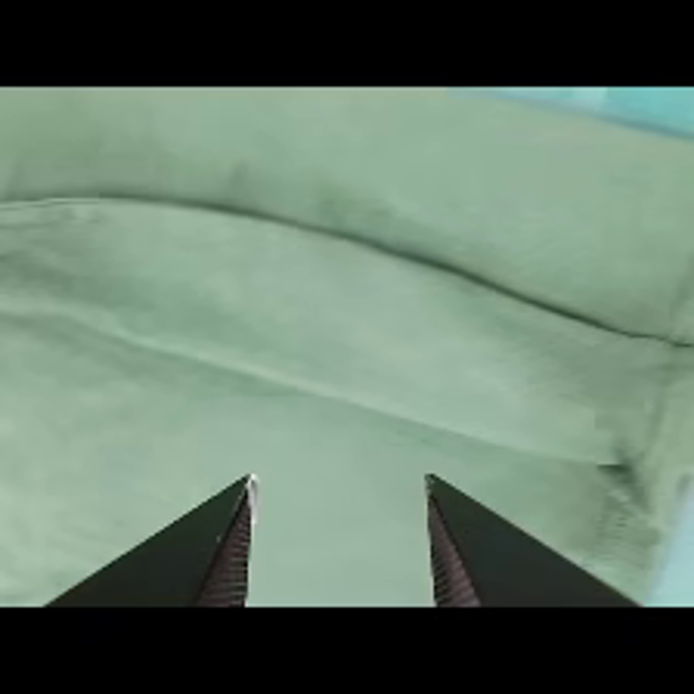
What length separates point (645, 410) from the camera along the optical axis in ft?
0.834

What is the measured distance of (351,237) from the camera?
0.897 feet

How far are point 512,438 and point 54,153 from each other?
0.729 feet

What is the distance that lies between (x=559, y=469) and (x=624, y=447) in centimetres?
2.4

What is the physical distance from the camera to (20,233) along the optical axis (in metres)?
0.312

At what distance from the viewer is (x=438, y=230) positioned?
0.263 meters

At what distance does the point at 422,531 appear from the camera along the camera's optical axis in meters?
0.292

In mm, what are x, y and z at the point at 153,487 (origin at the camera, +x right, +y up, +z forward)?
(-68, -47, 329)

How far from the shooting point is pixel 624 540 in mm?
267

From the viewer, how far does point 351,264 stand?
276mm

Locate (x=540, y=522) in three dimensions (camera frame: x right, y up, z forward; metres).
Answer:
(0.093, -0.053, 0.277)

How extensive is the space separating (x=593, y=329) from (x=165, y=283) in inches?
6.69

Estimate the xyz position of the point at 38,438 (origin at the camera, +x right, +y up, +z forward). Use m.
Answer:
(-0.126, -0.026, 0.343)

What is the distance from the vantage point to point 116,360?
320 millimetres

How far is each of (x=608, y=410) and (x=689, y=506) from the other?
0.045 meters

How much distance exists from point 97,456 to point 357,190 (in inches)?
6.80

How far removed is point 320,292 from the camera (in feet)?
0.924
